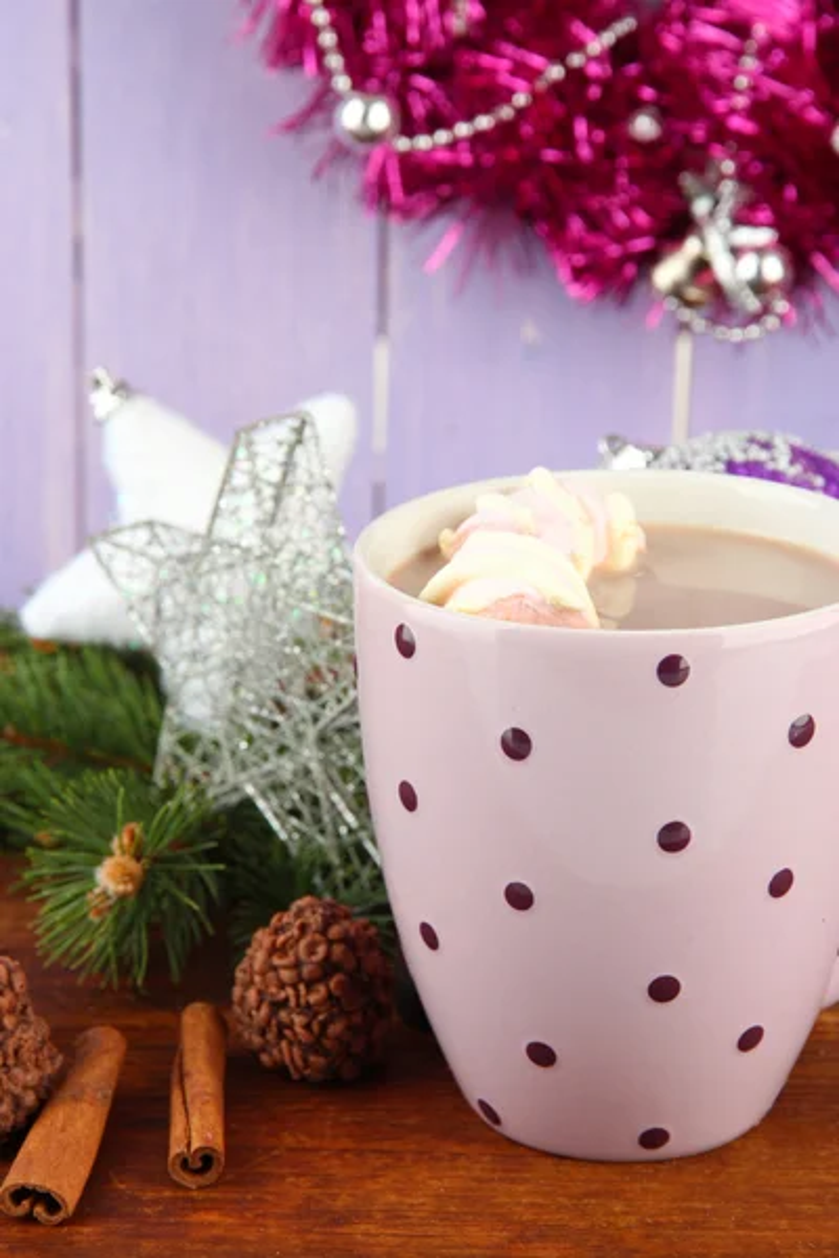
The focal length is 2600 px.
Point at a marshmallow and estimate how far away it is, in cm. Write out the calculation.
Position in the image: (510, 577)
Edge pixels: (435, 573), (586, 586)
Span in pixels = √((586 - 435)² + (586 - 573)²) = 152 px
Physical span ≈ 2.6 cm
Distance = focal length × physical span / span in pixels = 2600 × 2.6 / 152 = 44.5 cm
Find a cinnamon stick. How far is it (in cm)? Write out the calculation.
Position in the image: (198, 1099)
Edge pixels: (194, 1187), (202, 1005)
Span in pixels = √((202 - 194)² + (1187 - 1005)²) = 182 px
Physical span ≈ 3.3 cm
Distance = focal length × physical span / span in pixels = 2600 × 3.3 / 182 = 47.1 cm
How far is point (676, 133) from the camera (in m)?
0.68
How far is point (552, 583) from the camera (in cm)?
44.7
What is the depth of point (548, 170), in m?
0.69
